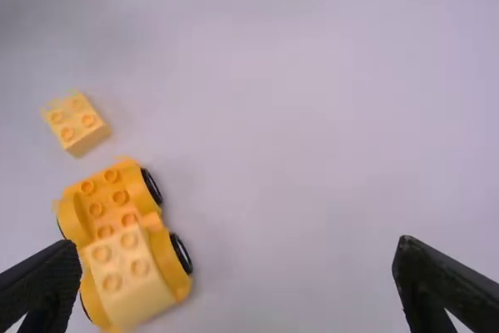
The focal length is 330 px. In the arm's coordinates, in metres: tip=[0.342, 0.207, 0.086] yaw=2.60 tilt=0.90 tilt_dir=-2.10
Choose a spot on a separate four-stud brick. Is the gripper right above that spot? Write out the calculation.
Separate four-stud brick: at (76, 123)
Spot straight below the gripper: (238, 275)
Gap right in the picture ≈ -0.114 m
Gap up in the picture ≈ 0.098 m
Picture right, in the arm's axes = (cos(yaw), sin(yaw)) = (cos(2.60), sin(2.60)) = (-0.857, 0.516)
Picture up, in the arm's axes = (-sin(yaw), cos(yaw)) = (-0.516, -0.857)
Move = gap right × picture right + gap up × picture up = -0.114 × (-0.857, 0.516) + 0.098 × (-0.516, -0.857) = (0.047, -0.143) m
Goal = tip + move = (0.342, 0.207) + (0.047, -0.143) = (0.389, 0.064) m
Length of the move = √(0.047² + (-0.143)²) = 0.151 m
Lined up (within 0.02 m)? 0.151 ≥ 0.02, so no
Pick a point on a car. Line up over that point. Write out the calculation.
Car: at (103, 208)
Spot straight below the gripper: (238, 275)
Gap right in the picture ≈ -0.084 m
Gap up in the picture ≈ 0.038 m
Picture right, in the arm's axes = (cos(yaw), sin(yaw)) = (cos(2.60), sin(2.60)) = (-0.857, 0.516)
Picture up, in the arm's axes = (-sin(yaw), cos(yaw)) = (-0.516, -0.857)
Move = gap right × picture right + gap up × picture up = -0.084 × (-0.857, 0.516) + 0.038 × (-0.516, -0.857) = (0.052, -0.076) m
Goal = tip + move = (0.342, 0.207) + (0.052, -0.076) = (0.394, 0.131) m
Length of the move = √(0.052² + (-0.076)²) = 0.092 m
Lined up already (within 0.02 m)? 0.092 ≥ 0.02, so no
